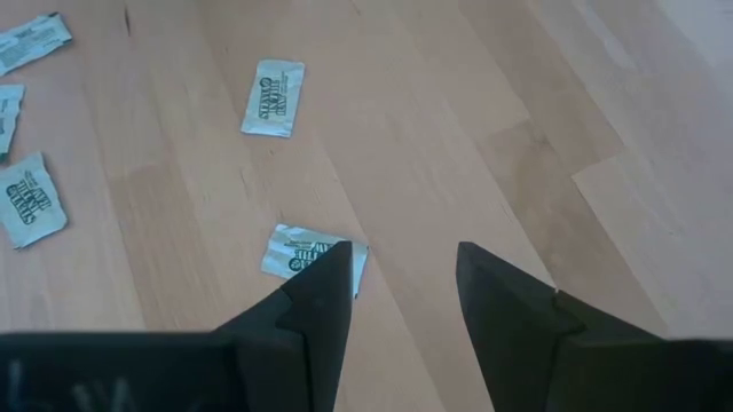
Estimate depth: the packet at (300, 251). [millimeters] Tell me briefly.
Maybe 232 millimetres.
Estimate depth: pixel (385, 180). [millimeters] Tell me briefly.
Maybe 248 millimetres.
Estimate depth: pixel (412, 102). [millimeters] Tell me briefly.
Maybe 266 millimetres.
